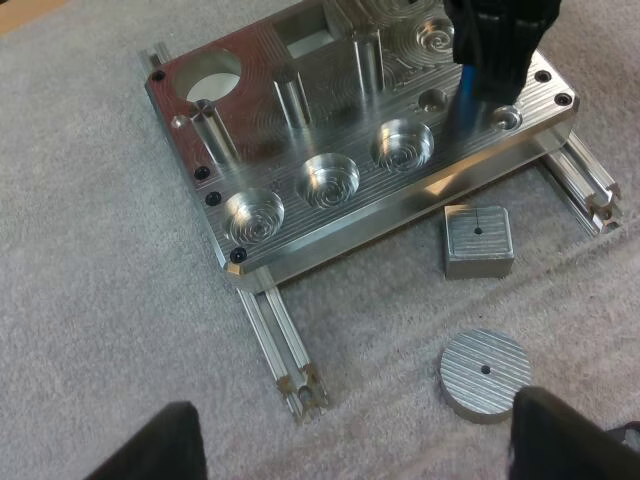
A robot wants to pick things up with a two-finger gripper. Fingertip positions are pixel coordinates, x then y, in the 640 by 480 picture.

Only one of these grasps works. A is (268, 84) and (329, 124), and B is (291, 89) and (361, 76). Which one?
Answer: A

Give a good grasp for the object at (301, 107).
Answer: [[271, 125], [318, 91]]

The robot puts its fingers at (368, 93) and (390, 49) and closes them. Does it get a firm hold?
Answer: Yes

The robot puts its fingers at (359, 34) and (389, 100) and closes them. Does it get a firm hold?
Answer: Yes

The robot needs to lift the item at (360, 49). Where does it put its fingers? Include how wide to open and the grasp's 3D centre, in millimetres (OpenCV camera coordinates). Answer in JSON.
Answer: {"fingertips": [[339, 74], [399, 65]], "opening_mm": 39, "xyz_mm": [24, -117, 395]}

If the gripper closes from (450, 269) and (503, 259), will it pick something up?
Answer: No

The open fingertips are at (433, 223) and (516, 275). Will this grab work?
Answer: No

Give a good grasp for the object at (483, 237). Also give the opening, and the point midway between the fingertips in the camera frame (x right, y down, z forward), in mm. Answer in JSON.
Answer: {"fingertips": [[426, 265], [520, 232]], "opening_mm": 64, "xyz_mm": [92, -1, 399]}

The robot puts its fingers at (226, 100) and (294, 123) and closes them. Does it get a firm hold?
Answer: No

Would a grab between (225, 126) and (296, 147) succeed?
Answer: No

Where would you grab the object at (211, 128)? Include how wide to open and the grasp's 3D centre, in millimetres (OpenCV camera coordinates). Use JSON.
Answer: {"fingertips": [[189, 154], [244, 127]], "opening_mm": 38, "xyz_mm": [-73, -70, 387]}

